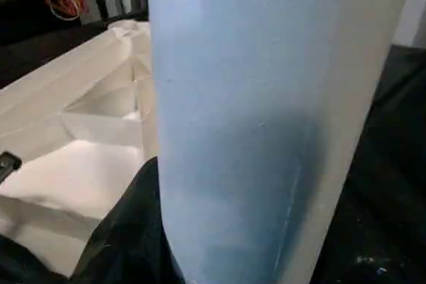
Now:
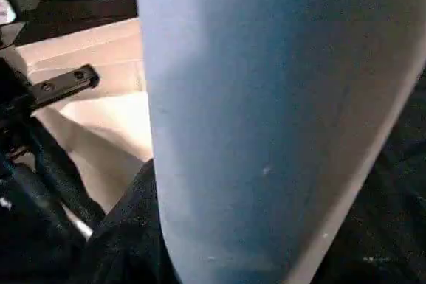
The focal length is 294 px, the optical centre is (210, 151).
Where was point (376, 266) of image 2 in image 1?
on the gripper
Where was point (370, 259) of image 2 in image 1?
on the gripper
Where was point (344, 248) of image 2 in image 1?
on the gripper
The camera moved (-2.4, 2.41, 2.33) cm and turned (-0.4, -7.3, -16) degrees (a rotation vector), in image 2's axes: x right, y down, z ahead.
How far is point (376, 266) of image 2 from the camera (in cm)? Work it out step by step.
Match in image 1: it moves with the camera, so can't triangulate
Depth ≈ 6.0 cm
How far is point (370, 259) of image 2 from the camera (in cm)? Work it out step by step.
Match in image 1: it moves with the camera, so can't triangulate
Depth ≈ 6.2 cm
